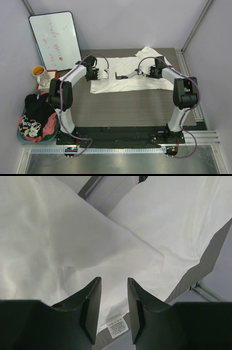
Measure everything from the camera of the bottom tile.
Find out if the small printed care label near 117,327 is farther than 0.15m from the camera
Yes.

From the camera, how far is point 193,190? Measure in m. Roughly is fine. Leave out the unit.
0.20

Need to know the nearer one: point 58,317 or point 49,190.
point 58,317

Determine whether point 184,278 or point 45,265 is closer to the camera.
point 45,265

Find the depth of point 210,244. Measure in m. Roughly is fine. Leave out the unit.
0.32

